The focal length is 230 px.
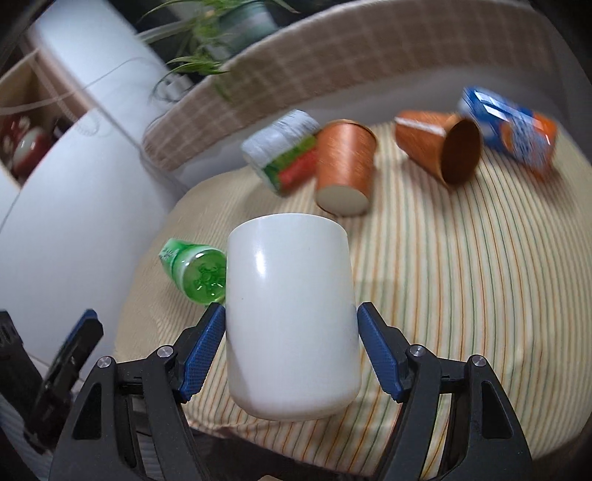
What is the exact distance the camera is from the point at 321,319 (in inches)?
3.66

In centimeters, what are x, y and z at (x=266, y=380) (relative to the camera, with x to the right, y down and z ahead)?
(-1.1, 5.7, 8.4)

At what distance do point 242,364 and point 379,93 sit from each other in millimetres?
391

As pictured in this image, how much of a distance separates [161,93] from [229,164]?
1.313 ft

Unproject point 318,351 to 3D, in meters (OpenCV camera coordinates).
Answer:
(0.011, 0.044, 0.087)

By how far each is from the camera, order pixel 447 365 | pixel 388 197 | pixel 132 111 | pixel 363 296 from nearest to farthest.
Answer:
pixel 447 365 < pixel 363 296 < pixel 388 197 < pixel 132 111

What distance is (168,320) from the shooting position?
0.936 ft

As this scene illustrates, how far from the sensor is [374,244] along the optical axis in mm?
196

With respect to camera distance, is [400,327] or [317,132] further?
[317,132]

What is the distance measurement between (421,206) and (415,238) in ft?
0.12

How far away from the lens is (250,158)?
0.863 ft

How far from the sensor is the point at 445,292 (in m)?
0.14

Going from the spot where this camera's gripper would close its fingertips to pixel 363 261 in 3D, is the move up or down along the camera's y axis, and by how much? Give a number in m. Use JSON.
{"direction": "up", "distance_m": 0.023}

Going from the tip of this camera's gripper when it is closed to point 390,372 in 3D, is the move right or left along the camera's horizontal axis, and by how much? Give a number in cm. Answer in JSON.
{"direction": "right", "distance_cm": 3.4}

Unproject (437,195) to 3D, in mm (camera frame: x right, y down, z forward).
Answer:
(142, -50, 187)

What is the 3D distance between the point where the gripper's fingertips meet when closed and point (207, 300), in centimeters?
14.4

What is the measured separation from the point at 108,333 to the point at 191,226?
36.4cm

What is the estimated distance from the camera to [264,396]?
8.1 cm

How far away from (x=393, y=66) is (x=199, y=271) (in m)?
0.39

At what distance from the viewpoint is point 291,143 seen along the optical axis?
256mm

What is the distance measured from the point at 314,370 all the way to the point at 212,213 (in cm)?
35.4

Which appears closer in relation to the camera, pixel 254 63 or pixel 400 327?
pixel 400 327

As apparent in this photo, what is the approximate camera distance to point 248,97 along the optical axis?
0.34m

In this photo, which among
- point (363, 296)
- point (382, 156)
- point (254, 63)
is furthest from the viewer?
point (254, 63)

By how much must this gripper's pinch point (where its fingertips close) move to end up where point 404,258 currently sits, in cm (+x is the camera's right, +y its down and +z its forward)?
(9.3, -2.6, 4.5)

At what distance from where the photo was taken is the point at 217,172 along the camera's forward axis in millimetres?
534

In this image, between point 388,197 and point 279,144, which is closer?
point 388,197
